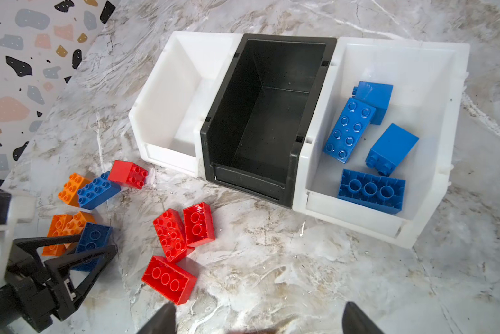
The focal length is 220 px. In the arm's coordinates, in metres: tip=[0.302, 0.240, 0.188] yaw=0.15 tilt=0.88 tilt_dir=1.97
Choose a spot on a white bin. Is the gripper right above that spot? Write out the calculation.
White bin: pixel (156, 100)
Where the gripper would land: (299, 294)
Offset right in the picture ≈ -0.181 m
Offset up in the picture ≈ 0.245 m
Picture right, in the arm's axes = (cos(yaw), sin(yaw)) = (cos(0.15), sin(0.15)) = (0.989, 0.149)
Picture up, in the arm's axes = (-sin(yaw), cos(yaw)) = (-0.149, 0.989)
Move = offset right × picture right + offset up × picture up = -0.181 × (0.989, 0.149) + 0.245 × (-0.149, 0.989) = (-0.216, 0.215) m
Target = tip + move = (0.302, 0.240) + (-0.216, 0.215) = (0.086, 0.455) m
Length of the move = √((-0.216)² + 0.215²) = 0.305 m
Lined up (within 0.02 m)? 0.305 ≥ 0.02, so no
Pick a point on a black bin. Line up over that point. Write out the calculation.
Black bin: pixel (222, 134)
Where the gripper would land: (299, 294)
Offset right in the picture ≈ -0.078 m
Offset up in the picture ≈ 0.179 m
Picture right, in the arm's axes = (cos(yaw), sin(yaw)) = (cos(0.15), sin(0.15)) = (0.989, 0.149)
Picture up, in the arm's axes = (-sin(yaw), cos(yaw)) = (-0.149, 0.989)
Move = offset right × picture right + offset up × picture up = -0.078 × (0.989, 0.149) + 0.179 × (-0.149, 0.989) = (-0.104, 0.165) m
Target = tip + move = (0.302, 0.240) + (-0.104, 0.165) = (0.198, 0.405) m
Length of the move = √((-0.104)² + 0.165²) = 0.195 m
Already lined up (within 0.02 m)? 0.195 ≥ 0.02, so no
